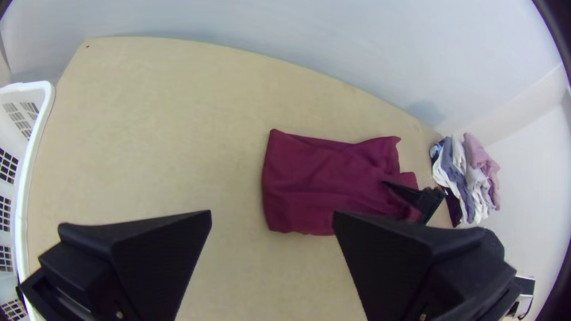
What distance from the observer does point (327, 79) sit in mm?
408

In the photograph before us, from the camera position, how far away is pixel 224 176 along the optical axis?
0.259 m

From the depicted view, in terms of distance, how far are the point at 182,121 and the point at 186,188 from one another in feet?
0.305

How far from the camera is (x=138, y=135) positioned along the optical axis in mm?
228

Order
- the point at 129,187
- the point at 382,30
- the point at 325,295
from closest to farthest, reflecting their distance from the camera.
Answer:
the point at 129,187
the point at 325,295
the point at 382,30

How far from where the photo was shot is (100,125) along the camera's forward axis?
0.680 feet

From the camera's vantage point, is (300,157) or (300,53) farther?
(300,53)

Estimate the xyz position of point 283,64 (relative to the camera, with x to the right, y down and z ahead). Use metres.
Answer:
(0.024, -0.196, 0.369)

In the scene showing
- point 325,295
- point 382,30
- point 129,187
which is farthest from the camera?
point 382,30

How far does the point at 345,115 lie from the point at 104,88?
440 millimetres

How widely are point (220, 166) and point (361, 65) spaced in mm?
403

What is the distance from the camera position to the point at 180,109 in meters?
0.262

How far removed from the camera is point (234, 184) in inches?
10.26

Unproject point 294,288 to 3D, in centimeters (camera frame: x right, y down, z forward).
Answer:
(3.1, 17.1, 24.4)

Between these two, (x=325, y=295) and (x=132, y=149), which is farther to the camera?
(x=325, y=295)

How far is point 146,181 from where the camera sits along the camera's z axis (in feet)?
0.711

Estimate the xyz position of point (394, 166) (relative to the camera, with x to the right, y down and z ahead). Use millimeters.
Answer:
(247, 3, 360)

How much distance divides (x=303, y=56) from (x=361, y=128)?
198 millimetres

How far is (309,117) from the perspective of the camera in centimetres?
34.8

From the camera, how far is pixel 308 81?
1.243ft

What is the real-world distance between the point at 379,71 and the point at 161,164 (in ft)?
1.709

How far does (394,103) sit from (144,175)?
0.695 metres

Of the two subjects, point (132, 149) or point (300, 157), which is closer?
point (132, 149)
